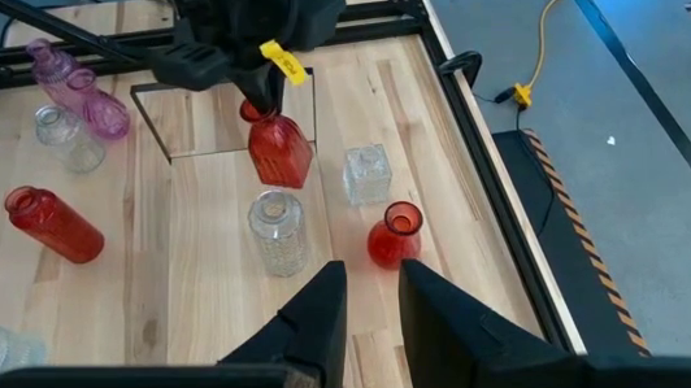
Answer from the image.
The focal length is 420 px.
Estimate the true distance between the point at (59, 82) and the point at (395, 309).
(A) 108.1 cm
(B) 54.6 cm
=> B
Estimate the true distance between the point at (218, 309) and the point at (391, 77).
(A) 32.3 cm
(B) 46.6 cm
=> B
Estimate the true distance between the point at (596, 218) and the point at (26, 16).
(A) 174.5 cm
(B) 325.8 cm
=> A
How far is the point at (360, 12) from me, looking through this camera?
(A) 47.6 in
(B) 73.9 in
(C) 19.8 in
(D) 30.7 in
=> D
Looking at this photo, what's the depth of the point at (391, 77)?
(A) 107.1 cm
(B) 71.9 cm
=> B
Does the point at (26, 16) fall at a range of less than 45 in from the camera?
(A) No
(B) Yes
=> B
